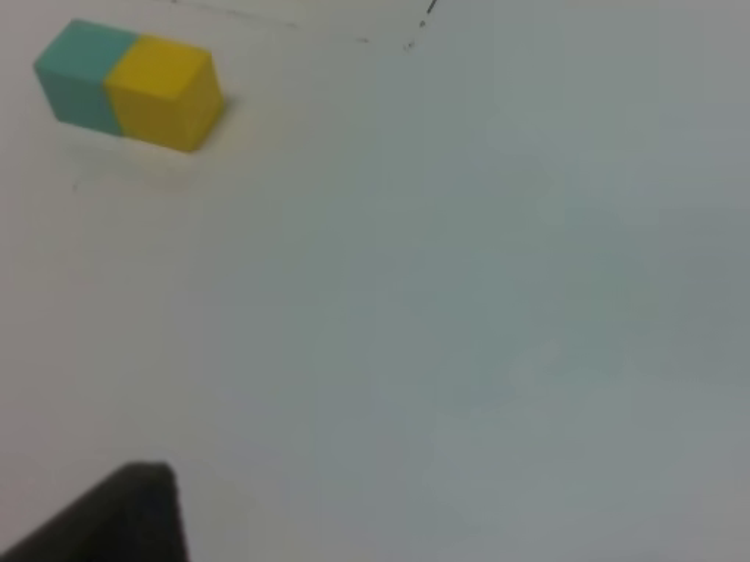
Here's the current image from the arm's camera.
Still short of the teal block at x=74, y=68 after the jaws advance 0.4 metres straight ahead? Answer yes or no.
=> No.
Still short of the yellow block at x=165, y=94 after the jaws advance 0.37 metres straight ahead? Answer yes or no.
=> No.
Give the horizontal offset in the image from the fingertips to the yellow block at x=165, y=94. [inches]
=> 5.0 inches left.
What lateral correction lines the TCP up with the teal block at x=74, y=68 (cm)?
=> 16.8 centimetres left.
